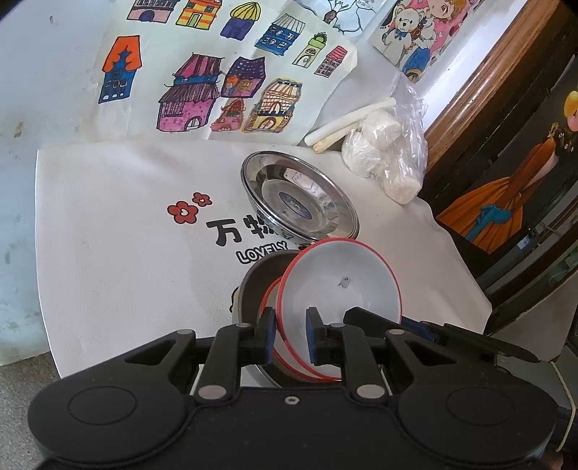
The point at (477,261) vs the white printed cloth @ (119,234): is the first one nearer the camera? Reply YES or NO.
NO
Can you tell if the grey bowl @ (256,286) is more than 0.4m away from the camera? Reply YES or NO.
NO
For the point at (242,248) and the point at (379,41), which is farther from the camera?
point at (379,41)
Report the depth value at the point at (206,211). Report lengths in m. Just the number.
0.273
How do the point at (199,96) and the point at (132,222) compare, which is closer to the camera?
point at (132,222)
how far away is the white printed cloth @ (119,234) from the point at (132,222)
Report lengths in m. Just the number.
0.019
